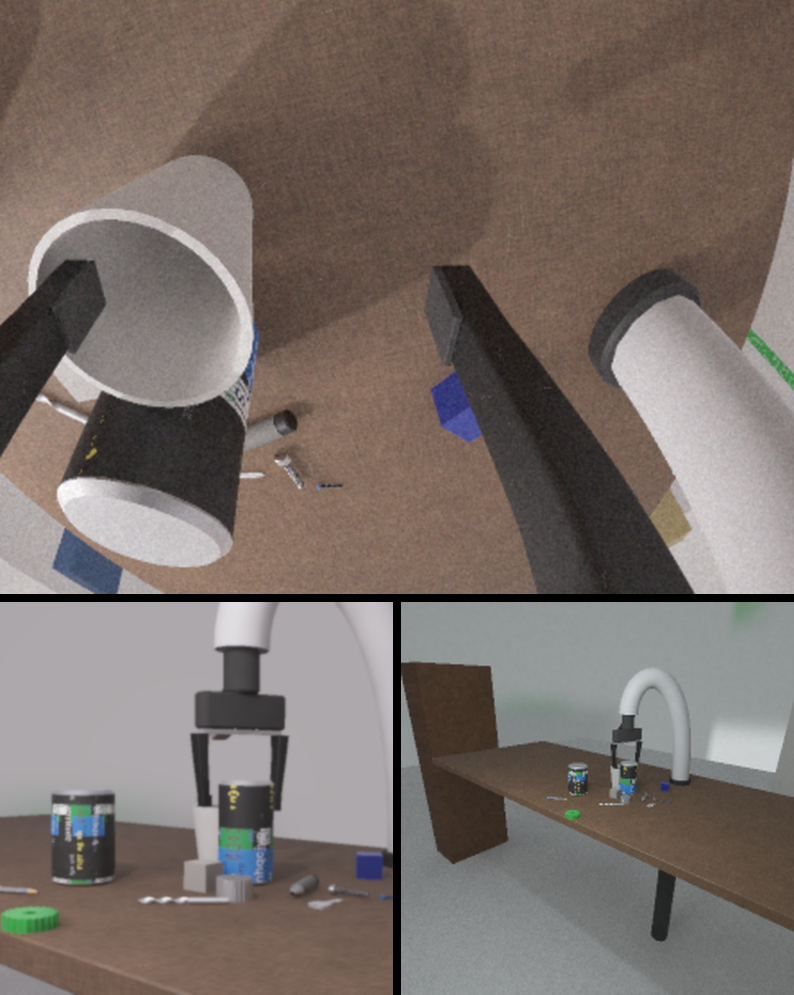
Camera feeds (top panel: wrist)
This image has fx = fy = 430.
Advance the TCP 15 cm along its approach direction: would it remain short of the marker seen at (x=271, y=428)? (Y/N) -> N
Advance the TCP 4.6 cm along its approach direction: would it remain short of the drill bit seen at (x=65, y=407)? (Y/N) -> Y
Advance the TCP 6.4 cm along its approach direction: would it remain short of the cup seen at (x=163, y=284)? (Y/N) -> N
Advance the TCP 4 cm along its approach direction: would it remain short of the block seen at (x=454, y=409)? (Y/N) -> Y
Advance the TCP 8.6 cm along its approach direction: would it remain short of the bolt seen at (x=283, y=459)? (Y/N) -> N
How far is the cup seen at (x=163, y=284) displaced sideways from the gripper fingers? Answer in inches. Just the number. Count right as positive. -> -2.0
